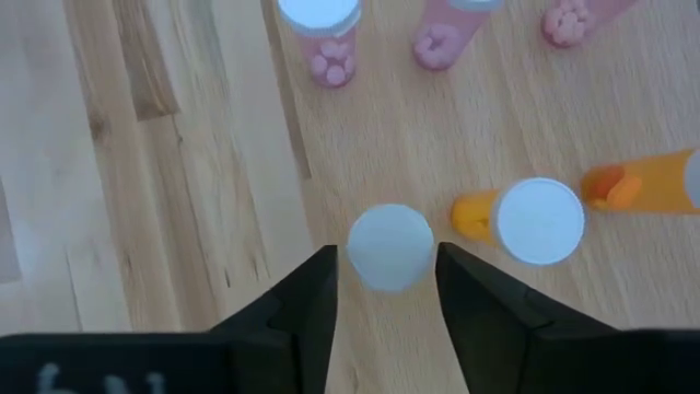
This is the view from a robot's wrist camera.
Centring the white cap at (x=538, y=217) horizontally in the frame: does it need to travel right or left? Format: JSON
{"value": "left"}
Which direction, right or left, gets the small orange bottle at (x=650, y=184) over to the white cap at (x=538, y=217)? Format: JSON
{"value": "left"}
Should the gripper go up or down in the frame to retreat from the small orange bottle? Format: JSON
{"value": "down"}
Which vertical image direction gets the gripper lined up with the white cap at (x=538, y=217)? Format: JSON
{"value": "up"}
